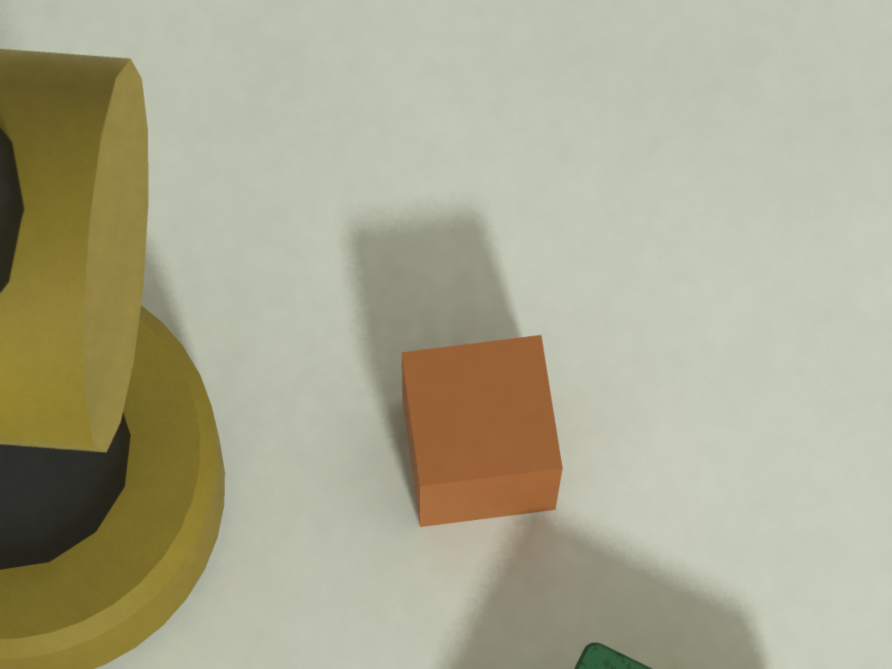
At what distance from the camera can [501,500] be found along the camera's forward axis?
0.659 metres

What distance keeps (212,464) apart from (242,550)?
35mm

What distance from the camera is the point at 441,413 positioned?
644mm

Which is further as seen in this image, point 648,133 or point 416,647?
point 648,133

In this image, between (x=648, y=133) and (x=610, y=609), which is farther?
(x=648, y=133)

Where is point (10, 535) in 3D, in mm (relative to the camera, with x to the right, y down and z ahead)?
(-103, 47, 606)

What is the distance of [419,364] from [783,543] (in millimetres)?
108

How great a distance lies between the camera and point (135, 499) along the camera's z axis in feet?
2.089

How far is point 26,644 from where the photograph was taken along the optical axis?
625mm

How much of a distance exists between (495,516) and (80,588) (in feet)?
0.369

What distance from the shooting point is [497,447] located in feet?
2.104

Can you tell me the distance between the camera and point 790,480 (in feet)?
2.221

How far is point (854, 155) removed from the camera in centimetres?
71.0

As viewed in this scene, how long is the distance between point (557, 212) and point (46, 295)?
0.254 metres

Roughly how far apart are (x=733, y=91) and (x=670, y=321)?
7.2 centimetres

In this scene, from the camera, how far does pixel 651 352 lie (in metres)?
0.689

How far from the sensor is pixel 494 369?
2.128 feet

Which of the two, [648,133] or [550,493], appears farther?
[648,133]

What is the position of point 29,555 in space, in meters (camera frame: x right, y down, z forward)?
(-0.101, 0.054, 0.623)

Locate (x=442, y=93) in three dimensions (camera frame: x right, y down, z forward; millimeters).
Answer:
(-1, -67, 716)

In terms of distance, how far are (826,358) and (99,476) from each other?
20.2 centimetres
